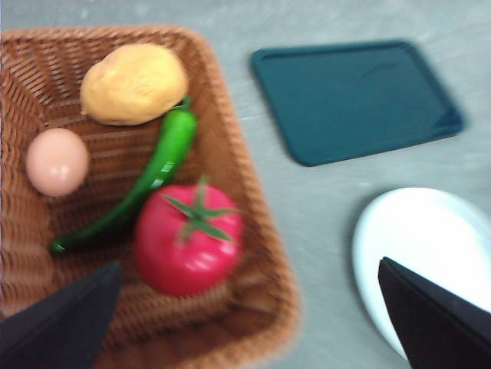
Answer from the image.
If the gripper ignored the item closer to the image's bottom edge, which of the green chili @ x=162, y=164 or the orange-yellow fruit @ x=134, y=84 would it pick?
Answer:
the orange-yellow fruit
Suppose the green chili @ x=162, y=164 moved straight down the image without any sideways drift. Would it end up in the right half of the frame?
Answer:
no
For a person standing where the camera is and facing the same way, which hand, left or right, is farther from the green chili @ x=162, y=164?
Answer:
right
